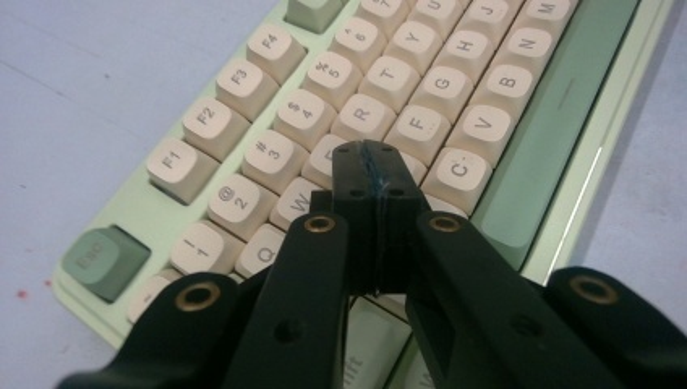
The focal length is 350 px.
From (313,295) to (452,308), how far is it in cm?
2.2

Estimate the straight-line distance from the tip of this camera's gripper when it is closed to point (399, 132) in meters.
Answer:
0.02

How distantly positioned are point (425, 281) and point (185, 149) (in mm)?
90

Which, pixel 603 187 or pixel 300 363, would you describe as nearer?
pixel 300 363

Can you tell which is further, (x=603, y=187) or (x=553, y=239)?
(x=603, y=187)

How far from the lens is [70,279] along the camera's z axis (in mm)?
113

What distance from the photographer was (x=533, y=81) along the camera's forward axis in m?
0.12

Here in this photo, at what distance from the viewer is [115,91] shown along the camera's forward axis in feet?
0.63

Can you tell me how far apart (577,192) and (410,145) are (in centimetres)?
5.3

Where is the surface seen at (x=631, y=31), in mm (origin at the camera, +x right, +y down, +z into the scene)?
(105, -60, 128)

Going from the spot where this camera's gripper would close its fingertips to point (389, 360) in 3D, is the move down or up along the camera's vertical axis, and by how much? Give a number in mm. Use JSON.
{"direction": "down", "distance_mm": 48}

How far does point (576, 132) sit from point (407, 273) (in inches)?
3.11

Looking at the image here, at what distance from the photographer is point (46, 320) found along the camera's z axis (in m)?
0.14

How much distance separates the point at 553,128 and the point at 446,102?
0.112 feet

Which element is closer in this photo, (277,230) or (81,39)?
(277,230)

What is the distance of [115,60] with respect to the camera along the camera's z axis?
20.2cm

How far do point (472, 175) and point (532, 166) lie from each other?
0.02 metres

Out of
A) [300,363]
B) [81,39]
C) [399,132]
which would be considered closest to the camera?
[300,363]

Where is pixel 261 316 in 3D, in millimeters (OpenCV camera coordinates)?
(-12, 17, 50)

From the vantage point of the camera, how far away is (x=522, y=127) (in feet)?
0.38

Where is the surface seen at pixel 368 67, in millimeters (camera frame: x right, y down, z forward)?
(9, -48, 131)

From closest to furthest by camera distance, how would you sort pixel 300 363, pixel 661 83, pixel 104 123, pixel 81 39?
1. pixel 300 363
2. pixel 661 83
3. pixel 104 123
4. pixel 81 39

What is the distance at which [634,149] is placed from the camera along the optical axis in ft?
0.43

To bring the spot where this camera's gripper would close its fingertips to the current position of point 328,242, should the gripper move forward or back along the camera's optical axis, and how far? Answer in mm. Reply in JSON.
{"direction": "back", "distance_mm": 41}

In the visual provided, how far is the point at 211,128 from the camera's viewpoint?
120 millimetres

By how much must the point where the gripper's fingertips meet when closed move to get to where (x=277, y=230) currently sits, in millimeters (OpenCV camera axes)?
(-25, 16, 0)

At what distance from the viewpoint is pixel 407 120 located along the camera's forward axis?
0.386 ft
